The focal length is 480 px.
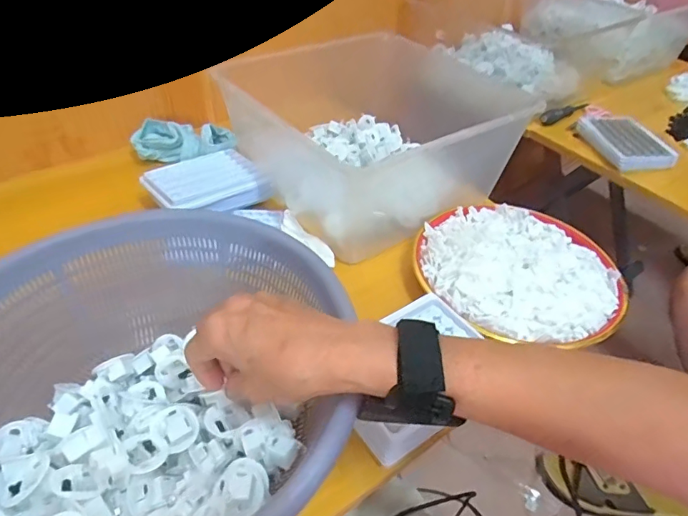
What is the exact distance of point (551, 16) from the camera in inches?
39.34

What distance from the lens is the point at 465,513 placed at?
2.730 ft

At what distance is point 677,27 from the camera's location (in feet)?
3.147

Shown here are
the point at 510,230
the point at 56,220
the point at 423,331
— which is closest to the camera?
the point at 423,331

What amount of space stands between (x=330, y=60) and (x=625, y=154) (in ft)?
1.550

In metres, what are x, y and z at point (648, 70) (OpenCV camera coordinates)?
(0.617, -0.381, 0.984)

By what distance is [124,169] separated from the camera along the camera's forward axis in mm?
713

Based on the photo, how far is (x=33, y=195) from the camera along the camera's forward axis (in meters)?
0.643

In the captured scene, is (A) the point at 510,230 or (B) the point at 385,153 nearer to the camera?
(A) the point at 510,230

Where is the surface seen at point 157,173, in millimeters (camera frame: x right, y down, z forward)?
(-223, -102, 581)

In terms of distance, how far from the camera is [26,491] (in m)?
0.295

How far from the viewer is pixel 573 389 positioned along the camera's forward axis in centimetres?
25.4

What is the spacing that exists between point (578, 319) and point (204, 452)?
1.203 feet

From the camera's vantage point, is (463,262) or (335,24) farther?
(335,24)

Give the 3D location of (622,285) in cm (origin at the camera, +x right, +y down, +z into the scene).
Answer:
(29.3, 2.9, 50.9)

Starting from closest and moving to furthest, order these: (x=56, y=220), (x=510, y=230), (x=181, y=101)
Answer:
(x=510, y=230), (x=56, y=220), (x=181, y=101)

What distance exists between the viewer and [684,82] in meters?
0.953

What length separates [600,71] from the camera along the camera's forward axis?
928 mm

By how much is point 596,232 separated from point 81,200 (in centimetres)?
101.8

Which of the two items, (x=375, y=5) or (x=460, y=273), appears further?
(x=375, y=5)

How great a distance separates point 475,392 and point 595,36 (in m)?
0.913

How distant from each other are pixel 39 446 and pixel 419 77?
62.8 cm

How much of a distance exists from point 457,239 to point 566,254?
11.9 cm
